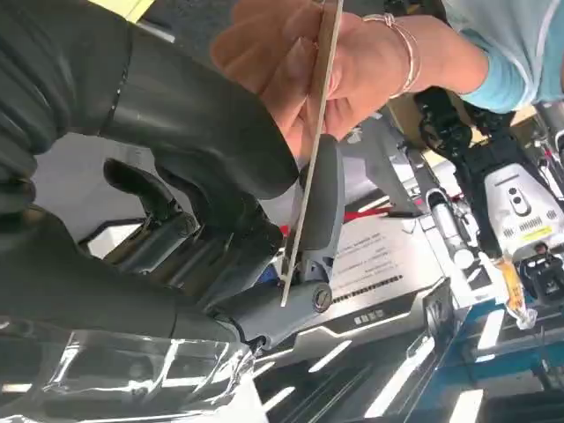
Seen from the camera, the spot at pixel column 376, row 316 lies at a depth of 7.28 meters.
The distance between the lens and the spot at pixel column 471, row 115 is 1.72 meters.
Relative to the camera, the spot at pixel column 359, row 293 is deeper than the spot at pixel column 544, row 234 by 5.97 meters.
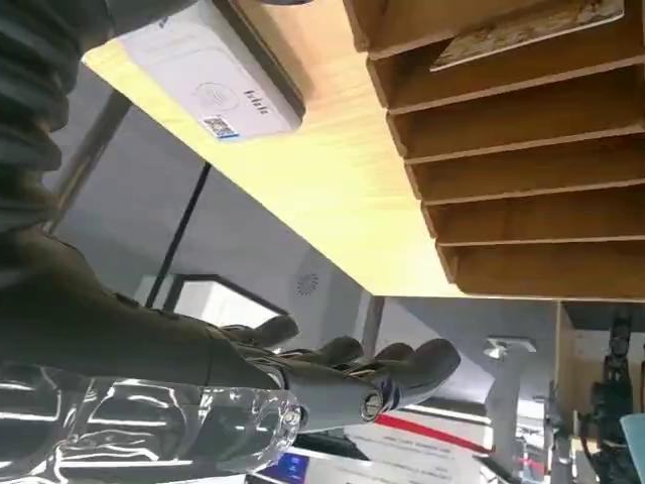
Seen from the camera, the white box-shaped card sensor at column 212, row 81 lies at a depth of 0.30 meters.
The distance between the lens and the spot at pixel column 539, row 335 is 3.04 meters.
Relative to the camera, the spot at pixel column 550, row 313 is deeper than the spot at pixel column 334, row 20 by 2.37 meters.
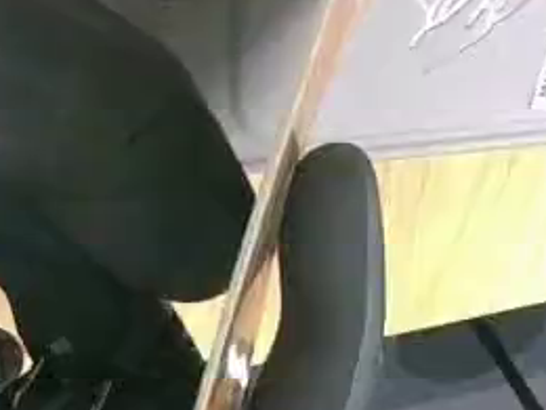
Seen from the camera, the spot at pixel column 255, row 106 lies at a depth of 0.14 meters.
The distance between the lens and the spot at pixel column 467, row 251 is 0.22 meters.
